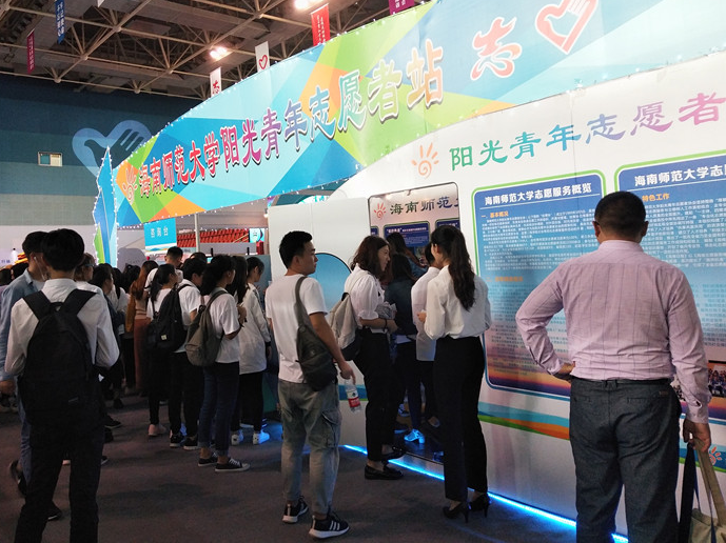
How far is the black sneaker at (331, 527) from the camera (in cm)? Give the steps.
Edge pixels: (309, 534), (348, 524)
Actual span parallel to the image plane ≈ 22.6 cm
Span in the image = √((348 - 309)² + (534 - 524)²) = 40 px
Focal length ≈ 630 px
Distance from the camera = focal length × actual span / span in the image = 630 × 22.6 / 40 = 355.9 cm
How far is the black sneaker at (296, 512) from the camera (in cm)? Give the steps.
Edge pixels: (299, 498), (298, 521)
Actual span parallel to the image plane ≈ 14.4 cm
Span in the image = √((299 - 298)² + (521 - 498)²) = 23 px
Distance from the camera = focal length × actual span / span in the image = 630 × 14.4 / 23 = 394.4 cm
